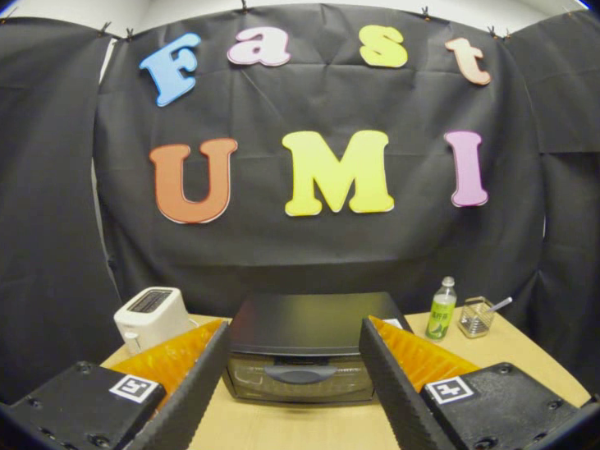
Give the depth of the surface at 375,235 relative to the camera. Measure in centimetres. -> About 84.4 cm.
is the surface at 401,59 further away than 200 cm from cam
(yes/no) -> No.
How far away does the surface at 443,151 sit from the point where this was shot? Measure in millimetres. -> About 838 mm.
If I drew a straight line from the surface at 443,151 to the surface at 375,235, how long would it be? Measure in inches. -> About 17.2 in.
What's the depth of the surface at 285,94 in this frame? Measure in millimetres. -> About 844 mm.
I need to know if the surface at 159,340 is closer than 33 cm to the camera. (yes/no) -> No.
